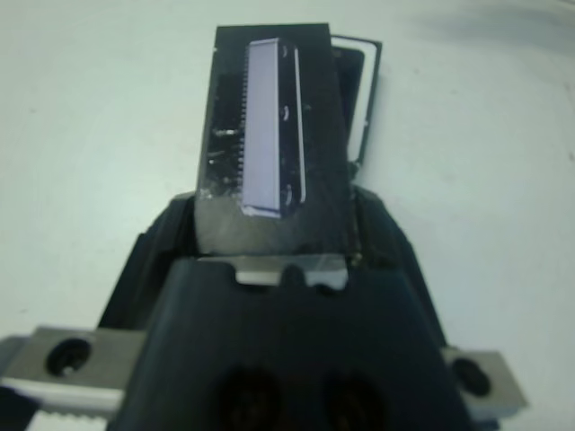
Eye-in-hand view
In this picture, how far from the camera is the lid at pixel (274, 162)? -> 3.7 inches.
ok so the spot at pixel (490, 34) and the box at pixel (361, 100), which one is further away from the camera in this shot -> The spot at pixel (490, 34).
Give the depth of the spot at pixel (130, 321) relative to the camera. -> 2.4 inches.
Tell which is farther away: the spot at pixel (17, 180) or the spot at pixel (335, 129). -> The spot at pixel (17, 180).
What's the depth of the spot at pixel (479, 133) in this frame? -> 7.0 inches.
